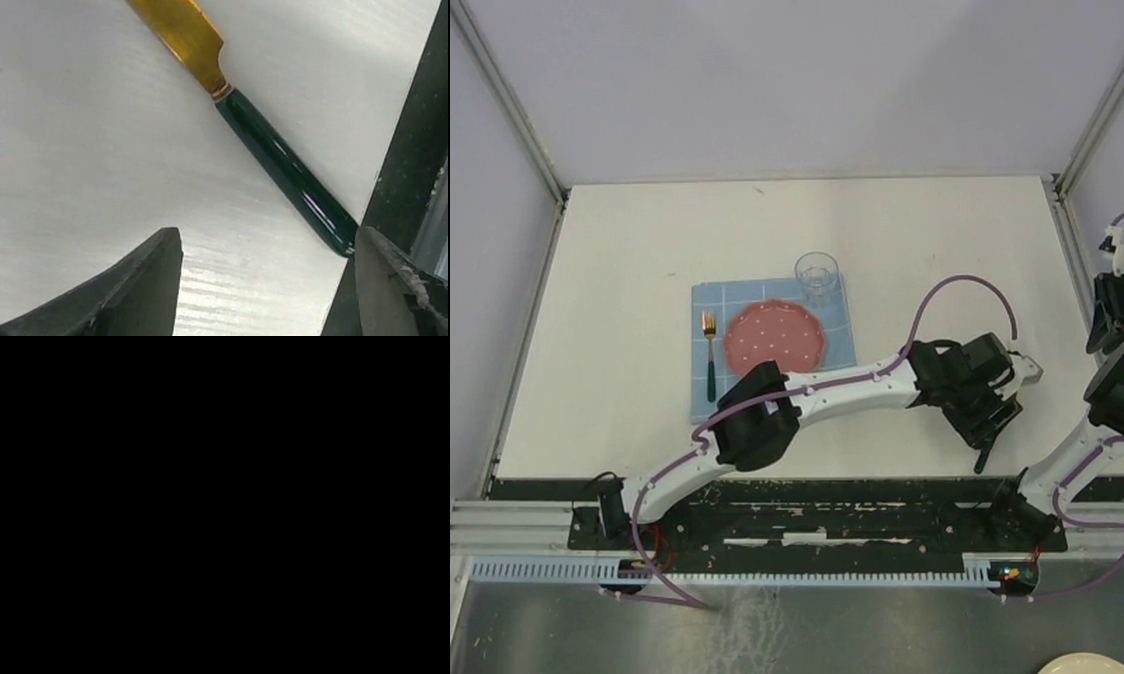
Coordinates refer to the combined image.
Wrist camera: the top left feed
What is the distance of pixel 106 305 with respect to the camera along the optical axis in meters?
0.091

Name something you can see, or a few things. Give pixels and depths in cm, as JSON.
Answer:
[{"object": "black base rail", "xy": [431, 121], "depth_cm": 20.8}]

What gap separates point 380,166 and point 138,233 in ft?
0.313

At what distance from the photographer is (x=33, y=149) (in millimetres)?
159

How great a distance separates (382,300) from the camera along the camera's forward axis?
107 millimetres

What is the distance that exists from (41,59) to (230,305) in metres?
0.107

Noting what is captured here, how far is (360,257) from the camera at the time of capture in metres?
0.133

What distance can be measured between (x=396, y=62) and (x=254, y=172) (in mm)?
69

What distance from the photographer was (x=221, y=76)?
6.51 inches

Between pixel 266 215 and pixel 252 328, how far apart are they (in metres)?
0.046

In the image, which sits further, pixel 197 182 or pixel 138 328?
pixel 197 182

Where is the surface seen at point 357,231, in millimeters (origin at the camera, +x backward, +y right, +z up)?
(-139, 38, -18)

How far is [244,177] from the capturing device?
0.179 meters

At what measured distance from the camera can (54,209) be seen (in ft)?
0.541

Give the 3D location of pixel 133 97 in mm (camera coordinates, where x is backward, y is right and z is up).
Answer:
(-163, -29, 22)

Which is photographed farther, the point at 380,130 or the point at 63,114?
the point at 380,130

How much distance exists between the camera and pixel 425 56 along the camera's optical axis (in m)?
0.193

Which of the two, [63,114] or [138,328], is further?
[63,114]
